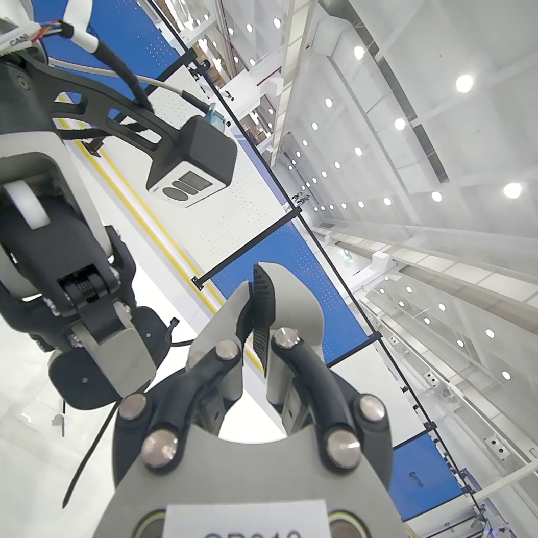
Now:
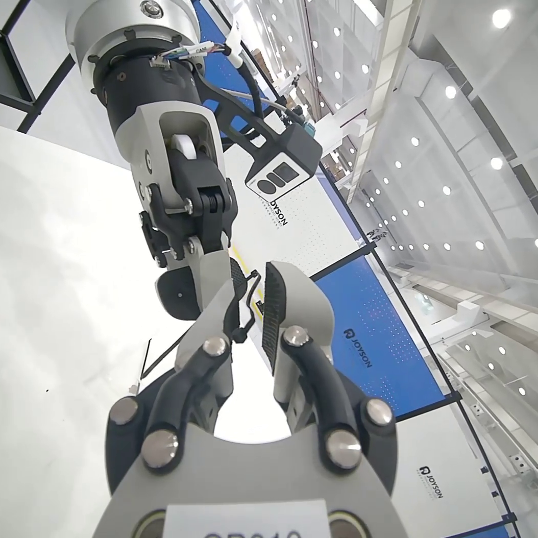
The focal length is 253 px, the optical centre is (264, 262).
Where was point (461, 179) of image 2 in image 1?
[370, 140]
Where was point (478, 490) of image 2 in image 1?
[402, 407]
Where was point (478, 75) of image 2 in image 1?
[383, 36]
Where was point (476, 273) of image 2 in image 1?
[385, 225]
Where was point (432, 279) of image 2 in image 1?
[350, 235]
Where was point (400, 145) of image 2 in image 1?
[316, 106]
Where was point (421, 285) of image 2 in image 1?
[342, 241]
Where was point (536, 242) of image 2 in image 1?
[432, 195]
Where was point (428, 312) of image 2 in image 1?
[349, 265]
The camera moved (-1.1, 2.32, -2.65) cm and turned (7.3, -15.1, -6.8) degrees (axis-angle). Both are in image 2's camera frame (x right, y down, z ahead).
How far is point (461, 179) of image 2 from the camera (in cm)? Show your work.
In image 1: (370, 140)
Lens distortion: too large to triangulate
Depth by eye ≈ 375.0 cm
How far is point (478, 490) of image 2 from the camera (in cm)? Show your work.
In image 1: (402, 407)
Lens distortion: too large to triangulate
Depth by eye ≈ 181.2 cm
